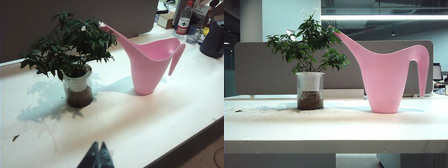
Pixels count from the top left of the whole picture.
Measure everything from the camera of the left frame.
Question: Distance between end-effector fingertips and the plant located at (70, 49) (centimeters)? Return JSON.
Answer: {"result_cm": 38.8}

